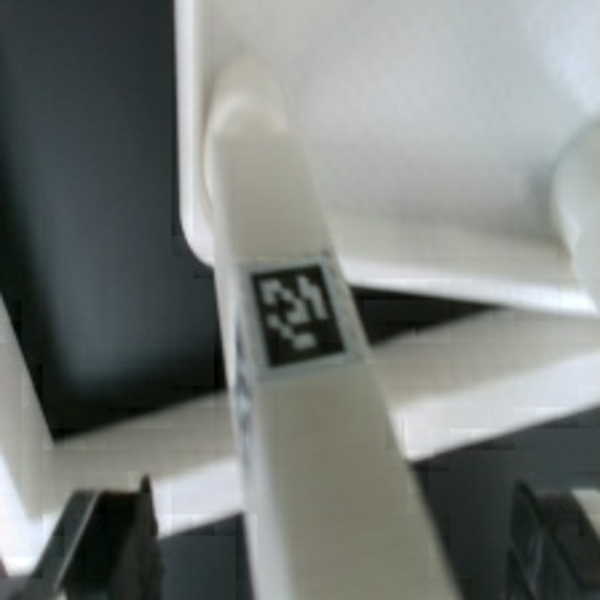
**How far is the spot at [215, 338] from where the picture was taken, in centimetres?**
The camera sees the spot at [215, 338] at a depth of 23.1 cm.

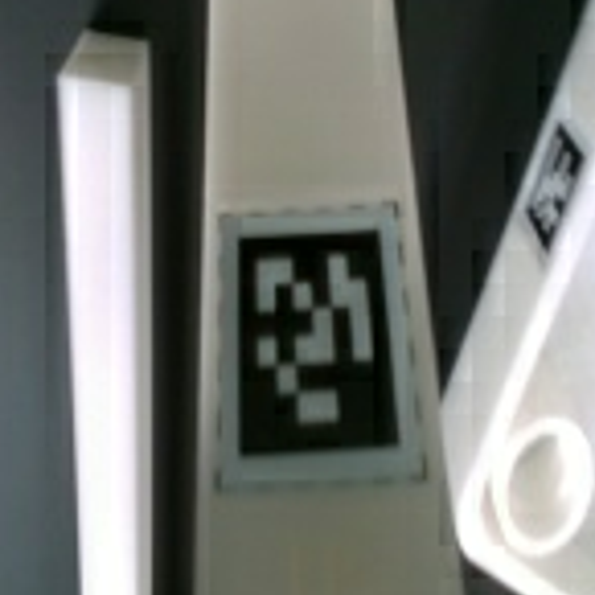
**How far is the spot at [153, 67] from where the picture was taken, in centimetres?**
The camera sees the spot at [153, 67] at a depth of 21.7 cm.

